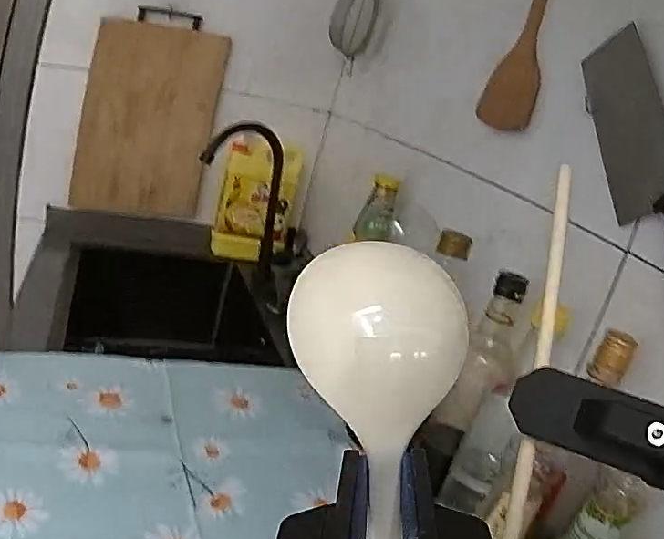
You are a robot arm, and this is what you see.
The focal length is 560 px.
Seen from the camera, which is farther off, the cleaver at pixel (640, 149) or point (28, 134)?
Point (28, 134) is the more distant one.
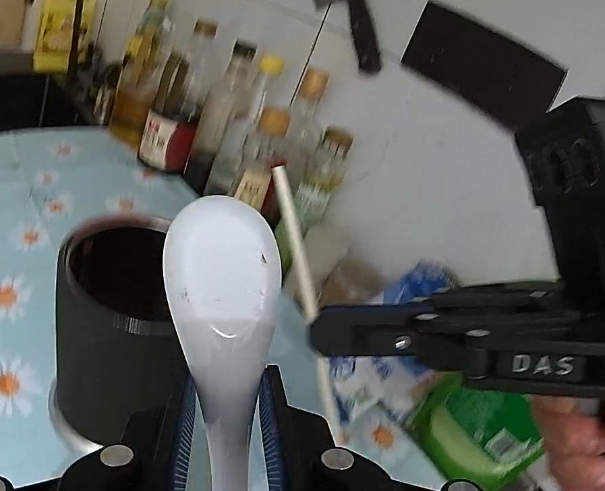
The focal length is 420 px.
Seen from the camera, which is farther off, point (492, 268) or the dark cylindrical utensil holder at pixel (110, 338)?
Point (492, 268) is the more distant one.
